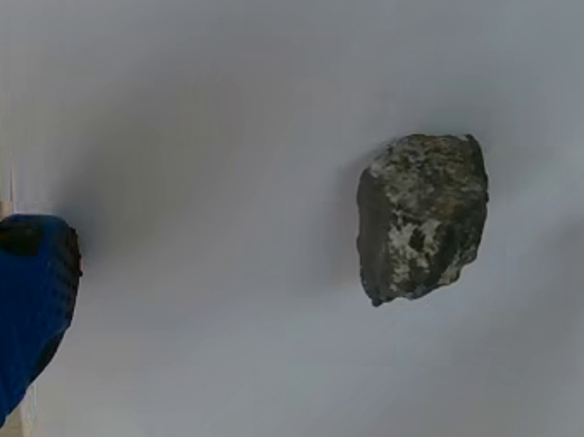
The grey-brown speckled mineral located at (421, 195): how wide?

I'd put it at 2.0 centimeters.

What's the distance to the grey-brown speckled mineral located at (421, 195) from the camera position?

Approximately 10.5 centimeters.

